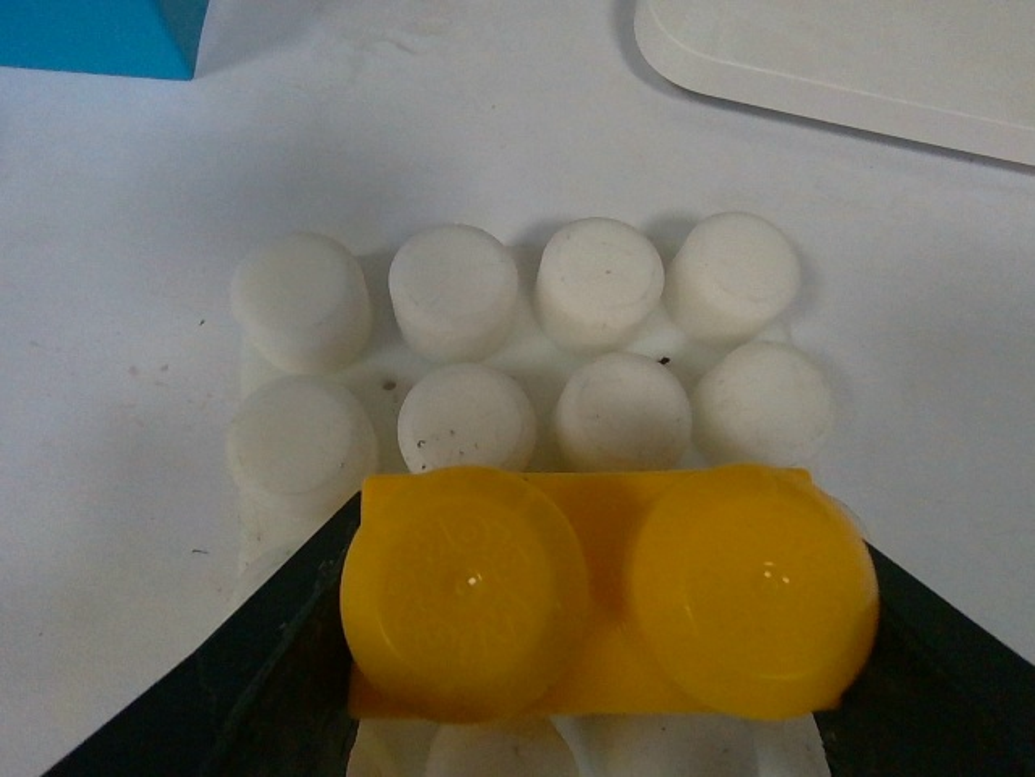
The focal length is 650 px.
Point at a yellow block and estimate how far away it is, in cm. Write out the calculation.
Pixel: (505, 594)
Opposite edges: (341, 596), (875, 590)
Size in pixels = √((875 − 341)² + (596 − 590)²) = 534 px
True size ≈ 5.5 cm
Depth = focal length × true size / size in pixels = 650 × 5.5 / 534 = 6.7 cm
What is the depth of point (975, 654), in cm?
6.9
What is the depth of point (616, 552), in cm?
7.8
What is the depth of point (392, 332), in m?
0.144
